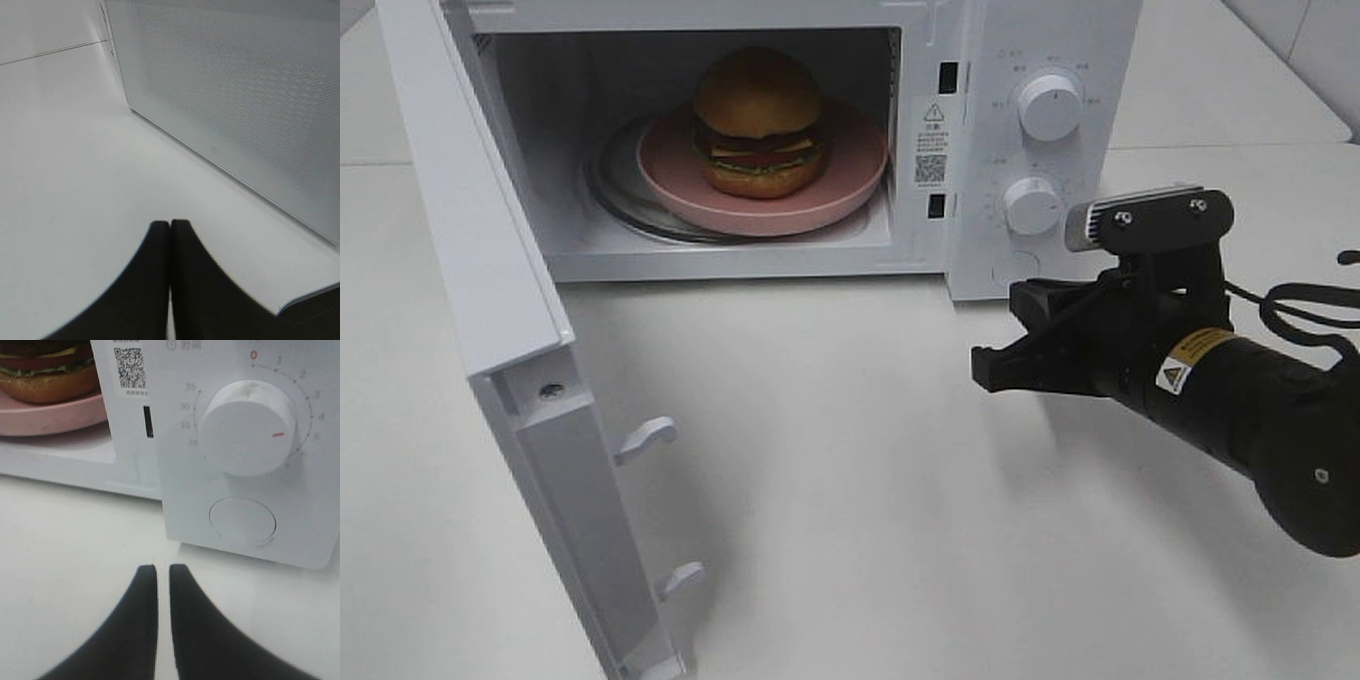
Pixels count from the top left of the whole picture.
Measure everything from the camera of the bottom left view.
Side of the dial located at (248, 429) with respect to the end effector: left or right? I'm going with right.
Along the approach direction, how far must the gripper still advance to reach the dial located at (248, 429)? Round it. The dial located at (248, 429): 0.03 m.
